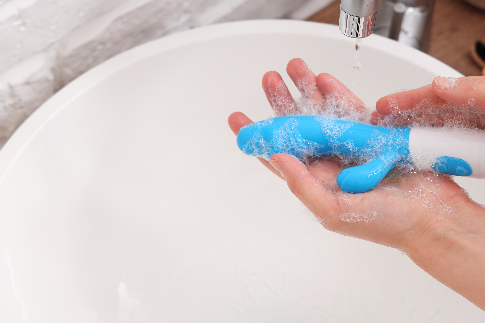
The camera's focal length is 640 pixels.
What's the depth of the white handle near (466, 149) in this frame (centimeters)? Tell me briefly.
The white handle near (466, 149) sits 39.5 centimeters from the camera.

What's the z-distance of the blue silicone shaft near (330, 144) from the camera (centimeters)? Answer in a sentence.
The range from the camera to the blue silicone shaft near (330, 144) is 42.5 centimeters.

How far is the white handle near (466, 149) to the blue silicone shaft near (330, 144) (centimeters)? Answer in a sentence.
The Euclidean distance from the white handle near (466, 149) to the blue silicone shaft near (330, 144) measures 8.7 centimeters.

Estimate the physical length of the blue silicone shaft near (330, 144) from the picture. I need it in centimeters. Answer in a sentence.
The physical length of the blue silicone shaft near (330, 144) comes to roughly 11.3 centimeters.

